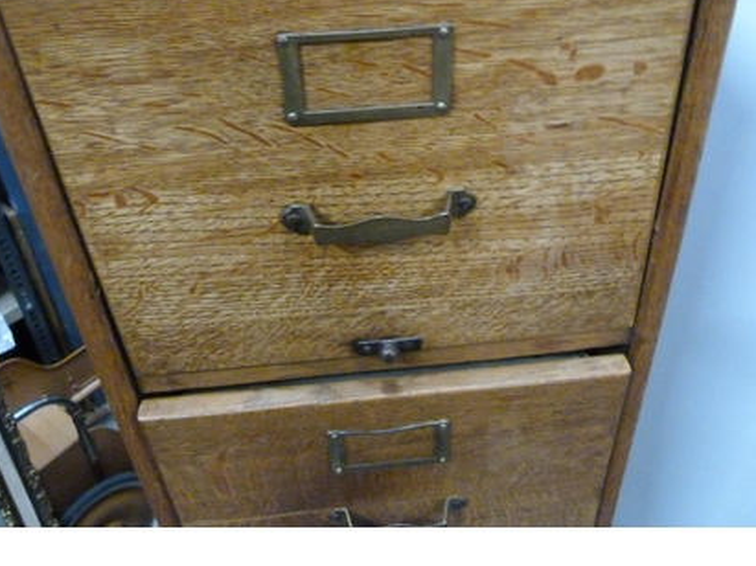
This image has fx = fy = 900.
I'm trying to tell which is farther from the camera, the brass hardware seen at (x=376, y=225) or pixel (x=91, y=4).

brass hardware seen at (x=376, y=225)

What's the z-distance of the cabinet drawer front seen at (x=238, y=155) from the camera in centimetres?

49.3

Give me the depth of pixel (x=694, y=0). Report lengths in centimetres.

47.7

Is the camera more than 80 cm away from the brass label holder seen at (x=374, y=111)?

no

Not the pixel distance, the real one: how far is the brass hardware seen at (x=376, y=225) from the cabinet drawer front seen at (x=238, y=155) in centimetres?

8.7

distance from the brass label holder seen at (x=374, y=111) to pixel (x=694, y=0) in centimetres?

17.9

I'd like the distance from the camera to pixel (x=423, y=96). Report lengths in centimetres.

48.3

